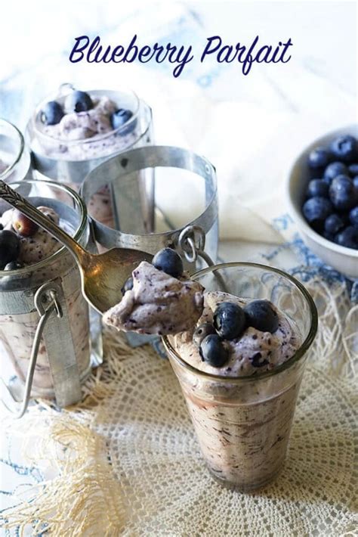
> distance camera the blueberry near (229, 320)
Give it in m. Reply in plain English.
The range from the camera to the blueberry near (229, 320) is 0.462 m.
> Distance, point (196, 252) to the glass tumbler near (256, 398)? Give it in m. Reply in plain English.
Going straight from point (196, 252) to the glass tumbler near (256, 398) covers 0.101 m.
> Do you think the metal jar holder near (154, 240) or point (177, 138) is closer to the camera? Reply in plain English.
Comparing the metal jar holder near (154, 240) with point (177, 138), the nearer to the camera is the metal jar holder near (154, 240).
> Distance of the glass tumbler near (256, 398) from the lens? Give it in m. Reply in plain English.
The distance from the camera to the glass tumbler near (256, 398) is 0.464 m.
